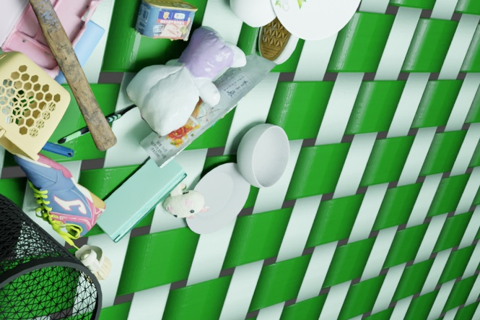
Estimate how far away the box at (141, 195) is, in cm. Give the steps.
Endpoints: (102, 229), (175, 160)
True size: about 19.1 cm
Apparent size = sqrt((175 - 102)^2 + (229 - 160)^2) = 100 px
Focal length: about 660 px
Depth = focal length * true size / apparent size = 660 * 19.1 / 100 = 126.1 cm
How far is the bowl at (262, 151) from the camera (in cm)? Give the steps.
Endpoints: (262, 123), (262, 188)
True size: about 13.6 cm
Apparent size = 188 - 123 = 65 px
Depth = focal length * true size / apparent size = 660 * 13.6 / 65 = 138.1 cm
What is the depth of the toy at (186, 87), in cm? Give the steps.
Endpoints: (140, 115), (236, 45)
True size: about 20.3 cm
Apparent size = sqrt((236 - 140)^2 + (115 - 45)^2) = 119 px
Depth = focal length * true size / apparent size = 660 * 20.3 / 119 = 112.6 cm
